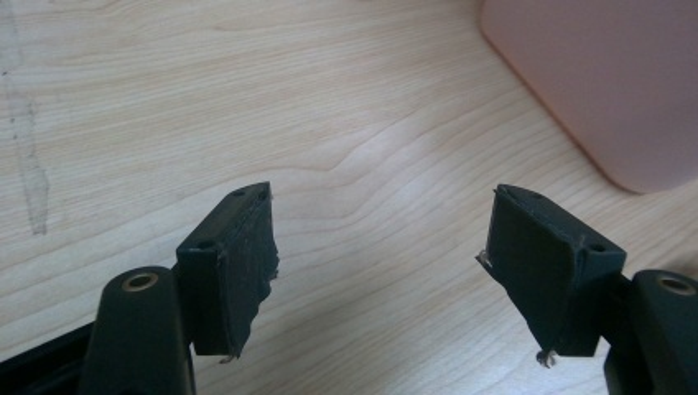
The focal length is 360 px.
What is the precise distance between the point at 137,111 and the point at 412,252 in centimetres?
14.8

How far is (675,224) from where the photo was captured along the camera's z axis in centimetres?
17.7

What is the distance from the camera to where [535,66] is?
0.197 m

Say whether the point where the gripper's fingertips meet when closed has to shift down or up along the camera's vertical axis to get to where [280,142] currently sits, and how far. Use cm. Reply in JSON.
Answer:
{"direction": "up", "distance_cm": 3.5}

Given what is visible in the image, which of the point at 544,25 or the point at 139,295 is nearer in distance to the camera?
the point at 139,295

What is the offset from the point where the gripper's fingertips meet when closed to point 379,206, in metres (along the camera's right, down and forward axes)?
(0.004, -0.003, 0.051)

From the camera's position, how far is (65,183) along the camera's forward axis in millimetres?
154

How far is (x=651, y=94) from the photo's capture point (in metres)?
0.151

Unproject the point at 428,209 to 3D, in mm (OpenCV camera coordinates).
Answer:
(37, 6, 166)

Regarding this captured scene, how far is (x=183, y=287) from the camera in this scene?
0.229 feet

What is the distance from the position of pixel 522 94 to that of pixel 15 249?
0.254 meters

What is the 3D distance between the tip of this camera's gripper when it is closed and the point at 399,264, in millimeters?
46

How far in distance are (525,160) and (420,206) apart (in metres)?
0.066

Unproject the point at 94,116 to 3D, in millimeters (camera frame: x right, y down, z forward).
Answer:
(-123, -40, 171)

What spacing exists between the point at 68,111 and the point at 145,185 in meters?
0.059

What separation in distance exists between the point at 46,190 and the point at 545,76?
248 millimetres

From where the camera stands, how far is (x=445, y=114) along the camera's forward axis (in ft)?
0.633

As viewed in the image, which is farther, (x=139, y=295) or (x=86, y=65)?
(x=86, y=65)

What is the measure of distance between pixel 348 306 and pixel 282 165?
0.072m

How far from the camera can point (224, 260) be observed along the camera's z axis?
0.226 ft

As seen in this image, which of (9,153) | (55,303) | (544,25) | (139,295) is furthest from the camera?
(544,25)

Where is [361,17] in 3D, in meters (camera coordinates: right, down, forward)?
(0.008, -0.112, 0.221)

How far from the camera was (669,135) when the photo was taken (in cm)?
15.2

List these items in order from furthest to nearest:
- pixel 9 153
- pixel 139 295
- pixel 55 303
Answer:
pixel 9 153
pixel 55 303
pixel 139 295

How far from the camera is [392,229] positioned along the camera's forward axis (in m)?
0.160

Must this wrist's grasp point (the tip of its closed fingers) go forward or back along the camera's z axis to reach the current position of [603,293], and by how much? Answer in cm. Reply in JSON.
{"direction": "back", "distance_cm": 4.4}

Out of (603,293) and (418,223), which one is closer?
(603,293)
